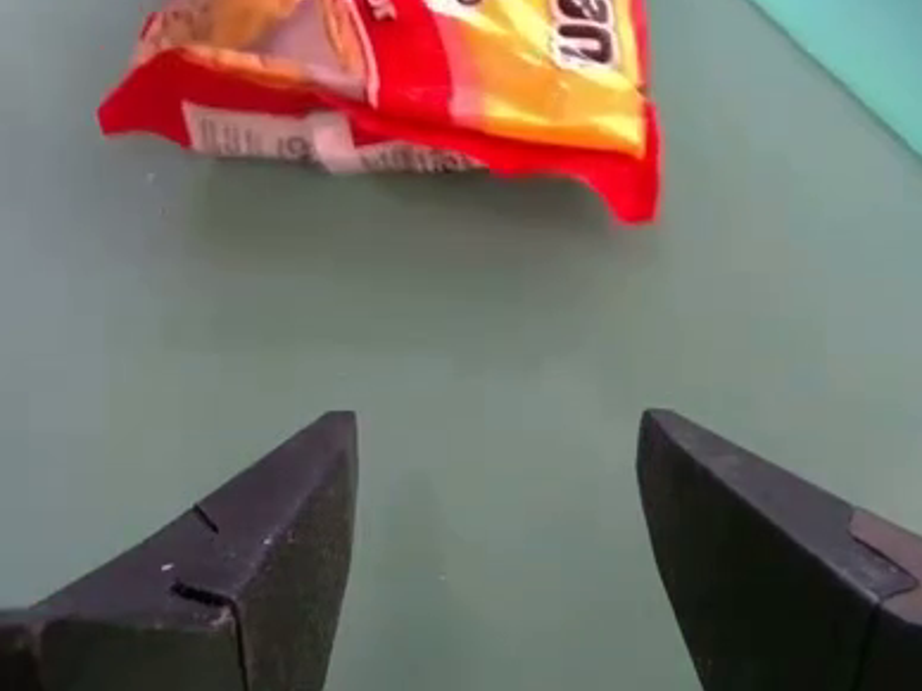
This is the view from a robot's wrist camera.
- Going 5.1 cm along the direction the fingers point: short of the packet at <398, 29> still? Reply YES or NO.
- YES
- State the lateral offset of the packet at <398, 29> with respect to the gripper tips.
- Left 1.9 cm
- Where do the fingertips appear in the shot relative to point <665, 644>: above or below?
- Above
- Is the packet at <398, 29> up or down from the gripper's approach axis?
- Up
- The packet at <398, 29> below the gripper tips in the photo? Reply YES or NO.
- NO
